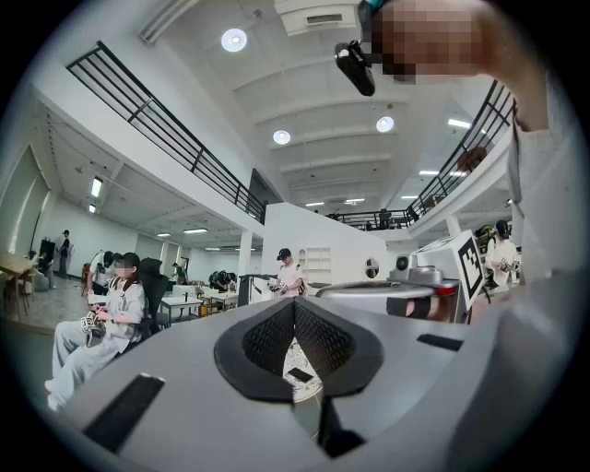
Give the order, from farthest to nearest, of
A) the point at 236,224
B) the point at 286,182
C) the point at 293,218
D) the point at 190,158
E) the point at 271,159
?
1. the point at 286,182
2. the point at 271,159
3. the point at 293,218
4. the point at 236,224
5. the point at 190,158

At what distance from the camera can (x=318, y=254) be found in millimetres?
4012

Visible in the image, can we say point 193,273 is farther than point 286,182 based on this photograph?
No

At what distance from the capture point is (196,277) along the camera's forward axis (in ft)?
17.834

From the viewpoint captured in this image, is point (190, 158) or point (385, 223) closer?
point (190, 158)

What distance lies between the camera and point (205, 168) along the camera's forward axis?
2.742 meters

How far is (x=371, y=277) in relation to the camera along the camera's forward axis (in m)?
3.507

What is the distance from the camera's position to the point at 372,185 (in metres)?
6.805

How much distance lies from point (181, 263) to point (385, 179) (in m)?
10.894

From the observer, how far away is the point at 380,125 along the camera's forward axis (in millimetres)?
2993

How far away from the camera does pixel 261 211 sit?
5.258 metres

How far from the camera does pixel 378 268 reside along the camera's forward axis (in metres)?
3.561

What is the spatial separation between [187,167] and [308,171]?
5177 millimetres

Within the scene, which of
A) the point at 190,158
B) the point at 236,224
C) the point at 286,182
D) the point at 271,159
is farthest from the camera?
the point at 286,182

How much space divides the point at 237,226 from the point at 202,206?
1235mm

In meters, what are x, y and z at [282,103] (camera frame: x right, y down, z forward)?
(-0.356, -4.177, 3.539)

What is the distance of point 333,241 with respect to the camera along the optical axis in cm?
403.4

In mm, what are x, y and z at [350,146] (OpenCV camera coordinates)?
(2355, -3552, 4946)

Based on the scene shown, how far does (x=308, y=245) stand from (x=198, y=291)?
365.7 cm

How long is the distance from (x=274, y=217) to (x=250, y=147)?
2.613 meters

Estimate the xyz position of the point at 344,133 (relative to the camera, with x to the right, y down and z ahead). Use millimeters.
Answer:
(1916, -3745, 4420)

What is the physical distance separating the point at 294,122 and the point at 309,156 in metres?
1.640

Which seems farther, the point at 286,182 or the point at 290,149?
the point at 286,182
